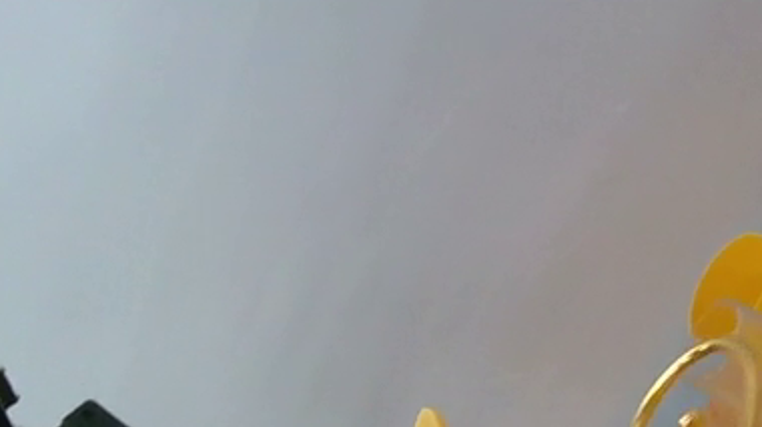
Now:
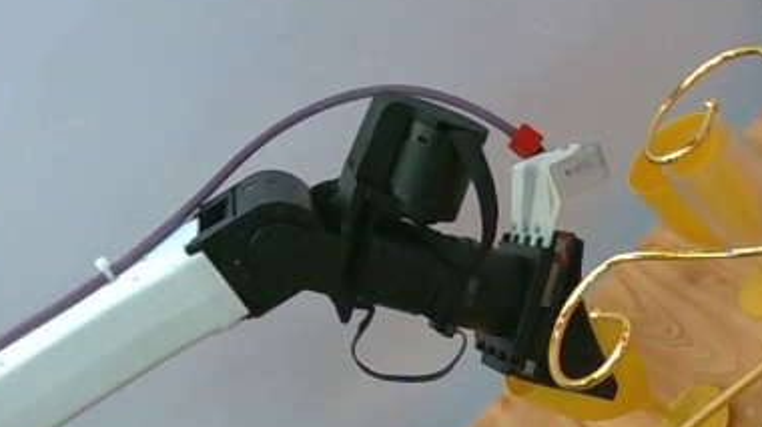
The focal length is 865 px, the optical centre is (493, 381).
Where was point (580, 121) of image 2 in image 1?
[683, 187]
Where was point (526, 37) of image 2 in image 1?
[598, 122]
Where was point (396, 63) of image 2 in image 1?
[465, 190]
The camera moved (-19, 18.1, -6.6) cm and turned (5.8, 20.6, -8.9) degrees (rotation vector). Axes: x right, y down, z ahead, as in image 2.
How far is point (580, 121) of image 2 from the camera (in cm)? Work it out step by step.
Match in image 1: (683, 187)
Lens distortion: small
Without the rotation = (683, 187) rotated by (-5.8, -20.6, 8.9) degrees = (389, 287)
Shift in x = 389 - 580 = -191 px
Pixels from centre = 389 - 493 = -104 px
Depth = (focal length * move right - pixels from centre * move ahead) / shift = (865 * (-19) - (-104) * (-6.6)) / (-191) = (-16435 - 686.4) / (-191) = -17121.4 / (-191) = 89.6 cm
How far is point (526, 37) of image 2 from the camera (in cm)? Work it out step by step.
Match in image 1: (598, 122)
Lens distortion: small
Without the rotation = (598, 122) rotated by (-5.8, -20.6, 8.9) degrees = (317, 207)
Shift in x = 317 - 526 = -209 px
Pixels from centre = 317 - 493 = -176 px
Depth = (focal length * move right - pixels from centre * move ahead) / shift = (865 * (-19) - (-176) * (-6.6)) / (-209) = (-16435 - 1161.6) / (-209) = -17596.6 / (-209) = 84.2 cm
